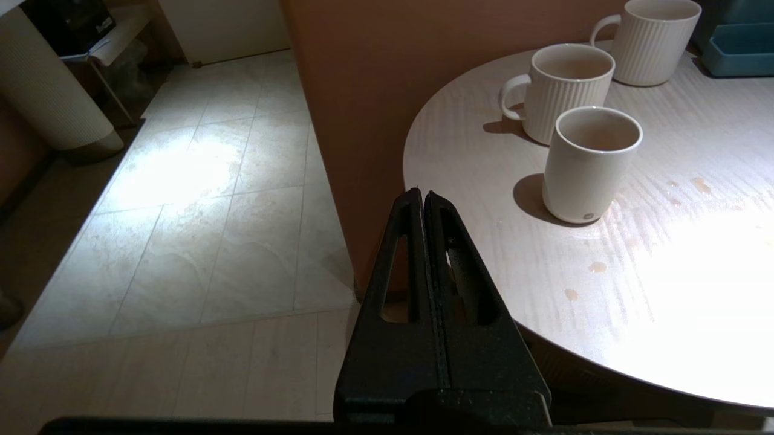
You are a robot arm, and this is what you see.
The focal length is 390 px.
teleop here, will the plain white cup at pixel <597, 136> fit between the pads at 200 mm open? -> Yes
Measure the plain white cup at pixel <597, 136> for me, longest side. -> 12.4 cm
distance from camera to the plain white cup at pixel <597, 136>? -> 41.8 cm
